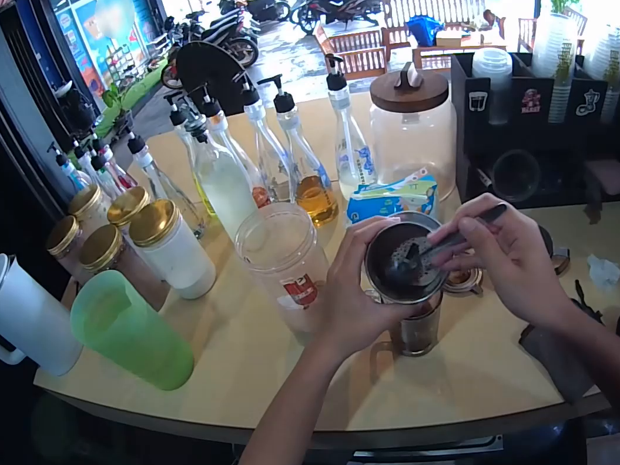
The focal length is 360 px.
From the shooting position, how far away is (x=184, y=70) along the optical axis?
48.48 inches

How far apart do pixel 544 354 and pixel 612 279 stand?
0.616 feet

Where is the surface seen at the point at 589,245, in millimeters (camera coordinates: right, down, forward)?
(466, 22, 476)

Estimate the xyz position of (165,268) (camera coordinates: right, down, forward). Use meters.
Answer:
(-0.239, 0.058, 0.560)

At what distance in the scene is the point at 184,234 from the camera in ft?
1.809

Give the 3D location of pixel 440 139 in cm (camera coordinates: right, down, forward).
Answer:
(25.2, -18.5, 66.2)

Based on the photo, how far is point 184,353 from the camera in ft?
1.696

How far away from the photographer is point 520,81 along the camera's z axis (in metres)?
0.428

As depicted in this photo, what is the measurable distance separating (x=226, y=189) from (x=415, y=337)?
35.6 centimetres

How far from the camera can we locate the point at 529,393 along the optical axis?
1.204 feet

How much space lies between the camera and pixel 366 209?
561 millimetres

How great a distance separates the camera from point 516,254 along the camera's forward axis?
23.8 cm

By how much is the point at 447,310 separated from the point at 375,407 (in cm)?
16.9

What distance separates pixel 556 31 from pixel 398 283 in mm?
454

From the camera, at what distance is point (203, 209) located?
0.749m

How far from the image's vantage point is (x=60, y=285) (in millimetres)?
697
